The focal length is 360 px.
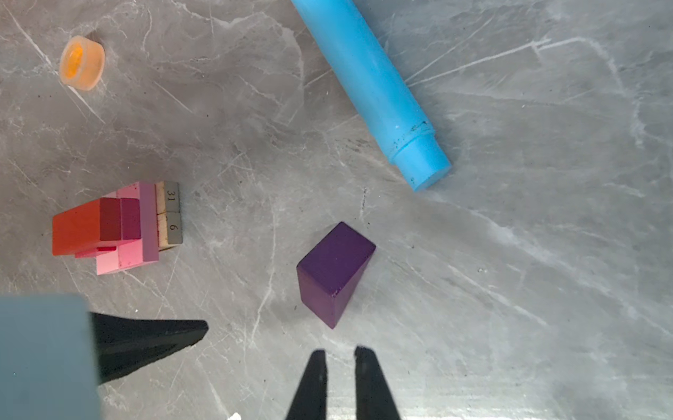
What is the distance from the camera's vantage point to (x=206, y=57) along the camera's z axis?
0.30 metres

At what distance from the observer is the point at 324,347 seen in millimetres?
241

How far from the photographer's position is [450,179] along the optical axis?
20.7cm

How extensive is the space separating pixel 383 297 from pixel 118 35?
1.213 ft

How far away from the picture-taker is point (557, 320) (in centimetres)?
18.2

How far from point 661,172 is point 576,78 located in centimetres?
5.6

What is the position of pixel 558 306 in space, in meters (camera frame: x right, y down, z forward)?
(0.110, 0.043, 0.182)

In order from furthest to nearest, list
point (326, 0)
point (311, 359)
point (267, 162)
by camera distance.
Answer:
point (267, 162)
point (326, 0)
point (311, 359)

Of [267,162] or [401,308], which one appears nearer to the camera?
[401,308]

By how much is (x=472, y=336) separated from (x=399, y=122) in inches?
4.52

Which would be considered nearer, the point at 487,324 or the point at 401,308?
the point at 487,324

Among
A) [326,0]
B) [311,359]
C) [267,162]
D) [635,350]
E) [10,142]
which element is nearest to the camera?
[311,359]

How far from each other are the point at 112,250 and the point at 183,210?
0.196 feet

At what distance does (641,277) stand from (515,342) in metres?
0.06

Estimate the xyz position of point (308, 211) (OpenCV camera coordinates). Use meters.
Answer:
(-0.019, -0.001, 0.250)

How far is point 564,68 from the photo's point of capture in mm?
180

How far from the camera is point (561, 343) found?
182 mm

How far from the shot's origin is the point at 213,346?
28.4cm

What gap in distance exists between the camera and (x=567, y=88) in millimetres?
180

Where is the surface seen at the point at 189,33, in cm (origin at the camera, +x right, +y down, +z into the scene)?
(-13.5, -15.3, 31.5)

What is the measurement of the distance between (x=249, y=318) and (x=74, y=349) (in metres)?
0.21

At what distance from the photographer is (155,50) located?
1.101 ft

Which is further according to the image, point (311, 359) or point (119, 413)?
point (119, 413)
